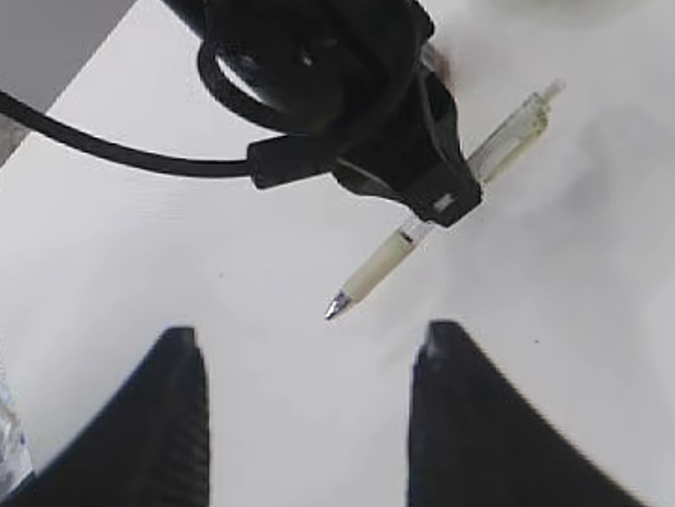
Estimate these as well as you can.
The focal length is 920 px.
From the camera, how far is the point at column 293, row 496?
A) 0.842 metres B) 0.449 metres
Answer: B) 0.449 metres
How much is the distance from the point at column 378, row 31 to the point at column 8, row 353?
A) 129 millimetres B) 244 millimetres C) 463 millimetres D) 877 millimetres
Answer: C) 463 millimetres
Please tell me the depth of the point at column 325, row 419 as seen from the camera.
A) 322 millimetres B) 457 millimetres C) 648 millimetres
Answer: B) 457 millimetres
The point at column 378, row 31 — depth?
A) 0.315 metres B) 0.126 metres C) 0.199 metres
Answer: A) 0.315 metres
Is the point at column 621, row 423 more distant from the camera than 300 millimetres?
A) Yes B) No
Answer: A) Yes
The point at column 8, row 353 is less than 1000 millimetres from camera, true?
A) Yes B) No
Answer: A) Yes
